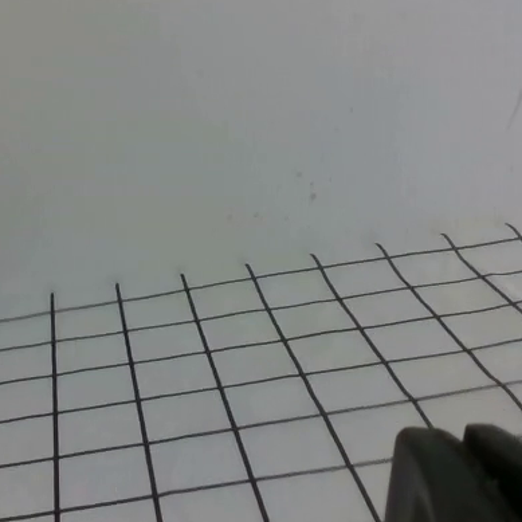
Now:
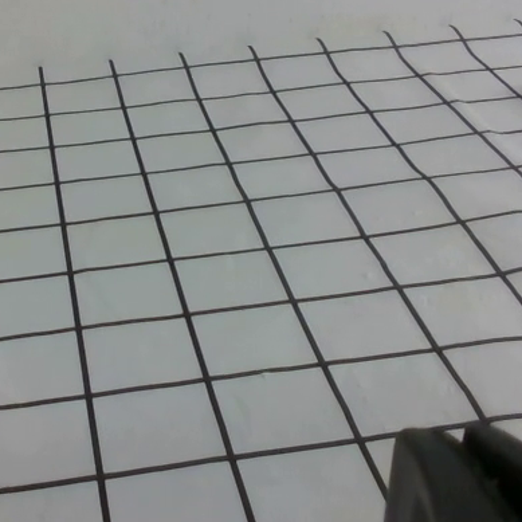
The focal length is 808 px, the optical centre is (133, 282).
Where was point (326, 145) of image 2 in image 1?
[396, 351]
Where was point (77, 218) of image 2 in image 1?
[158, 435]
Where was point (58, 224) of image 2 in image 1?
[140, 439]
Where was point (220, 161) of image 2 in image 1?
[292, 371]
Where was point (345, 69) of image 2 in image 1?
[406, 273]
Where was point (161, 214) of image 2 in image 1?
[239, 429]
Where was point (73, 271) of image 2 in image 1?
[157, 493]
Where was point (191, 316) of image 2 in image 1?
out of view
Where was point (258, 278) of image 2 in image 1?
[340, 496]
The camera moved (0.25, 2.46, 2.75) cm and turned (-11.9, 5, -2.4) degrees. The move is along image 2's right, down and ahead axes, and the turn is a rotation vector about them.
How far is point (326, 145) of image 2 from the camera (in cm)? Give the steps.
In image 1: (396, 351)
Lens distortion: small
With the camera's turn undone = (396, 351) rotated by (11.9, -5, 2.4) degrees = (321, 192)
Parallax in y = 192 − 145 = 47 px
Pixels from centre = 192 − 282 = -90 px
Depth = (focal length × move down − pixels from centre × move ahead) ÷ parallax = (808 × 2.46 − (-90) × 2.75) ÷ 47 = (1987.68 − (-247.5)) ÷ 47 = 2235.18 ÷ 47 = 47.6 cm
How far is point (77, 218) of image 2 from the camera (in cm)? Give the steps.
In image 1: (158, 435)
Lens distortion: small
With the camera's turn undone = (158, 435) rotated by (11.9, -5, 2.4) degrees = (85, 265)
Parallax in y = 265 − 218 = 47 px
Pixels from centre = 265 − 282 = -17 px
Depth = (focal length × move down − pixels from centre × move ahead) ÷ parallax = (808 × 2.46 − (-17) × 2.75) ÷ 47 = (1987.68 − (-46.75)) ÷ 47 = 2034.43 ÷ 47 = 43.3 cm
